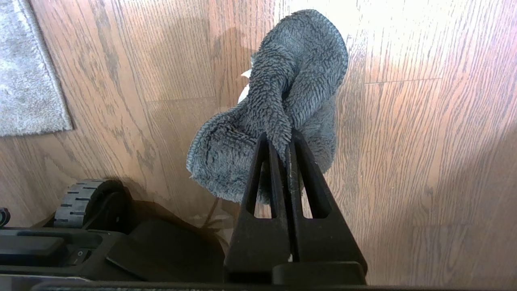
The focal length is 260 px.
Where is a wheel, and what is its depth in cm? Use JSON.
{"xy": [85, 195], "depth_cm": 44.1}
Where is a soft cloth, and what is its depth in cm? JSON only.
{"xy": [33, 107], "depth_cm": 45.9}
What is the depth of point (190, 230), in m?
0.57
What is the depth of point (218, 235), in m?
0.58
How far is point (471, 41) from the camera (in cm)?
41.2
